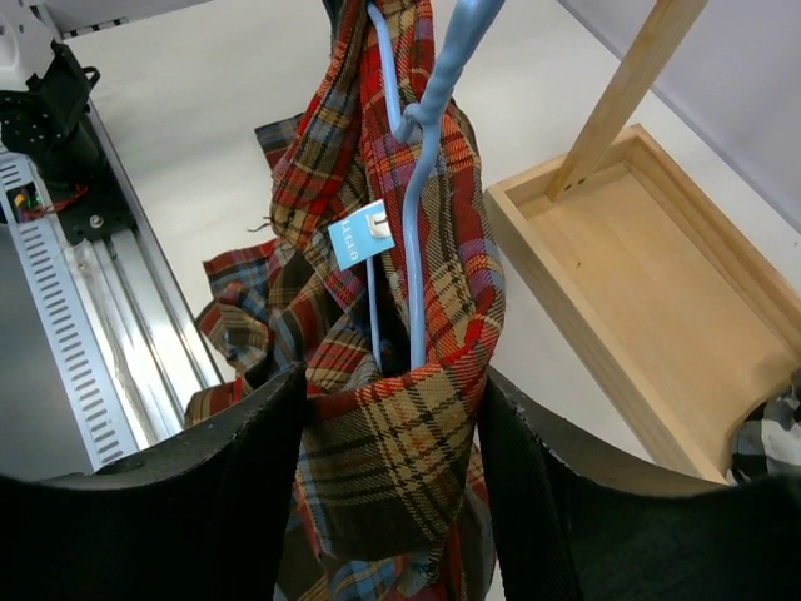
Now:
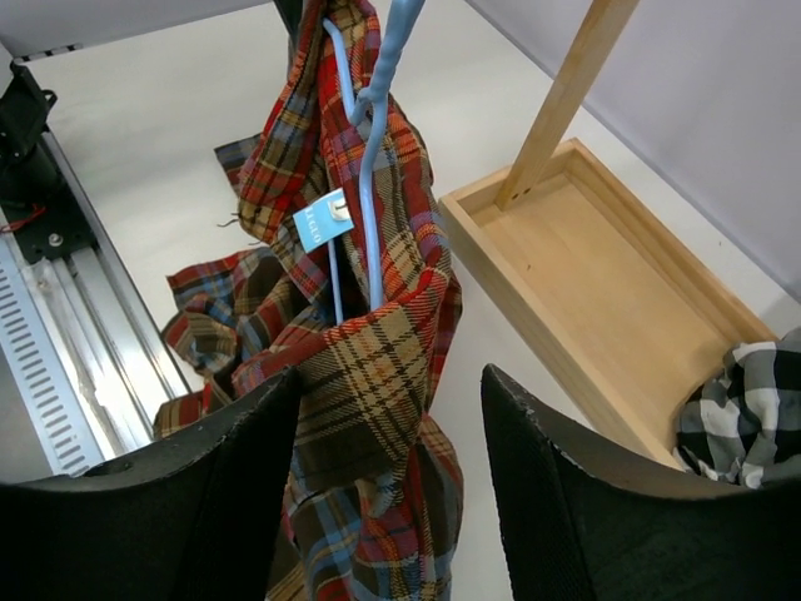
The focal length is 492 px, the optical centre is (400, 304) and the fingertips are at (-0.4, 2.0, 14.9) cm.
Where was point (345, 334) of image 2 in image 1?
[377, 396]
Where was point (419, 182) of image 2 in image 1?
[471, 198]
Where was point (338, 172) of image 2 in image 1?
[379, 180]
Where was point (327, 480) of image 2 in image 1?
[355, 552]
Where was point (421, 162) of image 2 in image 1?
[473, 173]
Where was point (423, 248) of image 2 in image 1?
[473, 286]
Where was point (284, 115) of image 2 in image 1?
[321, 113]
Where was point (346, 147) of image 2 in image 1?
[388, 151]
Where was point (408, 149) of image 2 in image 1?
[460, 157]
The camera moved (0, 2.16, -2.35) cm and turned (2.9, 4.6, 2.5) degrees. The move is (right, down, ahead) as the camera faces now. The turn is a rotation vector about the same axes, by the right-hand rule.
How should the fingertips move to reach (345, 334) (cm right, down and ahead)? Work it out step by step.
Same point in image 1: (377, 396)
Lens distortion: small
Corrected for the turn = (377, 396) rotated by (-2.9, -4.6, -2.5) degrees = (341, 425)
Disparity in y = 425 - 334 = 91 px
Pixels from centre = 425 - 304 = 121 px
Depth = (focal length × move down - pixels from centre × move ahead) / disparity = (492 × 2.16 - 121 × (-2.35)) / 91 = (1062.72 - (-284.35)) / 91 = 1347.07 / 91 = 14.8 cm
Right of the camera = (x - centre x) × depth / focal length = (345 - 400) × 14.8 / 492 = -1.7 cm
Down from the camera = (y - centre y) × depth / focal length = (334 - 304) × 14.8 / 492 = 0.9 cm
From the fingertips = (right, down, depth) - fingertips = (-1.7, 0.9, 14.8) - (-0.4, 2.0, 14.9) = (-1.3, -1.1, -0.1) cm
If I closed now, would that point be between the fingertips? maybe
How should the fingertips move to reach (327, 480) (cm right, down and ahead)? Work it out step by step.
Same point in image 1: (355, 552)
Lens distortion: small
Corrected for the turn = (355, 552) rotated by (-2.9, -4.6, -2.5) degrees = (325, 589)
Disparity in y = 589 - 480 = 109 px
Pixels from centre = 589 - 304 = 285 px
Depth = (focal length × move down - pixels from centre × move ahead) / disparity = (492 × 2.16 - 285 × (-2.35)) / 109 = (1062.72 - (-669.75)) / 109 = 1732.47 / 109 = 15.9 cm
Right of the camera = (x - centre x) × depth / focal length = (327 - 400) × 15.9 / 492 = -2.4 cm
Down from the camera = (y - centre y) × depth / focal length = (480 - 304) × 15.9 / 492 = 5.7 cm
From the fingertips = (right, down, depth) - fingertips = (-2.4, 5.7, 15.9) - (-0.4, 2.0, 14.9) = (-2.0, 3.7, 1.0) cm
If I closed now, would that point be between the fingertips? no
